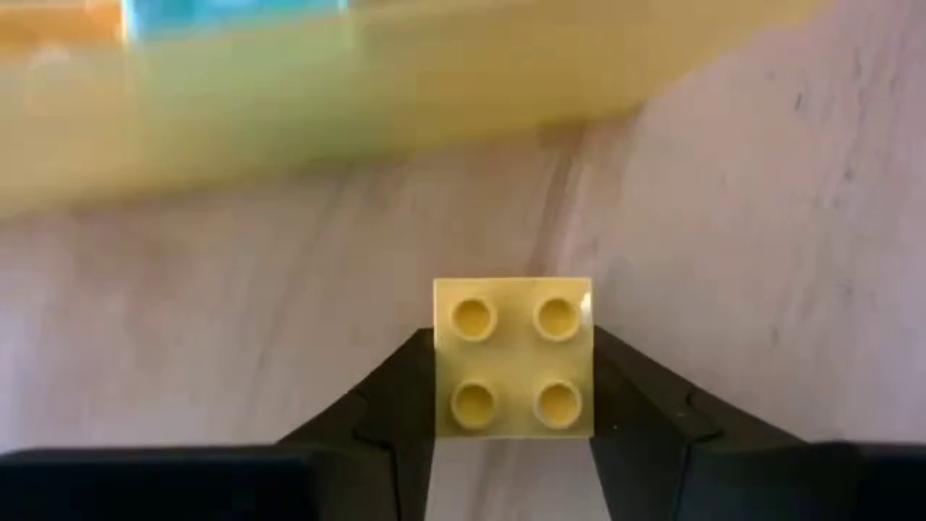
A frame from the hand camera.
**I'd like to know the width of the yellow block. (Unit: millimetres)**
~31 mm

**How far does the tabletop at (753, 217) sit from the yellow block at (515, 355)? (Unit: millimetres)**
~70 mm

